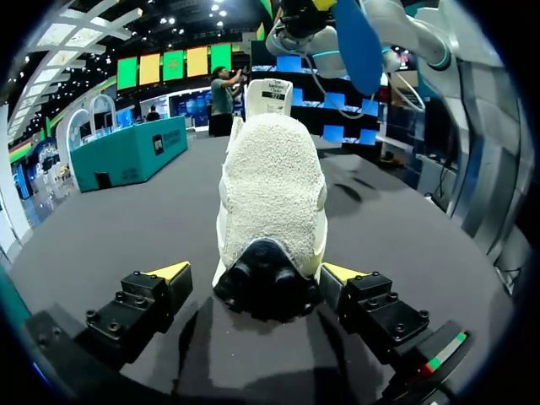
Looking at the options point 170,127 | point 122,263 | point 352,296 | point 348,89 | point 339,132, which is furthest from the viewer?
point 339,132

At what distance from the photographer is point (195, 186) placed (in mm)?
323

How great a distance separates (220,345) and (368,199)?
0.285 meters

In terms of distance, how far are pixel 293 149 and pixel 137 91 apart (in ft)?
22.813

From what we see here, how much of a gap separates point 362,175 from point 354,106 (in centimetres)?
240.9

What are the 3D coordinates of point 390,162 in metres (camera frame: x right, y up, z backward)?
(2.619, 0.797, -2.931)

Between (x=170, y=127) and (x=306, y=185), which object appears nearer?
(x=306, y=185)

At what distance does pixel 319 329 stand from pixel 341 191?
234 millimetres

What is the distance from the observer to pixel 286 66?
1.749 meters

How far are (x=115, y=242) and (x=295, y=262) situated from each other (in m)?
0.238

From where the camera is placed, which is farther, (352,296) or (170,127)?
(170,127)

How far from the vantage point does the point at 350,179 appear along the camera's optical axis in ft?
1.101

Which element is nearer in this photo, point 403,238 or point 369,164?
point 403,238

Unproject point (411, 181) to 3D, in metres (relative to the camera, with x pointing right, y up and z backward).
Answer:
(1.973, 0.257, -1.755)

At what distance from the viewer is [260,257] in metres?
0.088

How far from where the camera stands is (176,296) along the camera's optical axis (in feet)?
0.269

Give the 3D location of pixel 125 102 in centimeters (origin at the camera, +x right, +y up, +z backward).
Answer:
(-476.6, 342.1, -407.9)

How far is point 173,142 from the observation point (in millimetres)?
524

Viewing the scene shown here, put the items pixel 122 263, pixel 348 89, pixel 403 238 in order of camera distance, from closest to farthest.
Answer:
1. pixel 122 263
2. pixel 403 238
3. pixel 348 89

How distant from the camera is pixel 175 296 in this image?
0.262 ft

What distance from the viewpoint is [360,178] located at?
34.0 cm

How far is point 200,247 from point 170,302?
0.110 meters

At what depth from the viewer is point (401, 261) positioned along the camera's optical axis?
0.141m
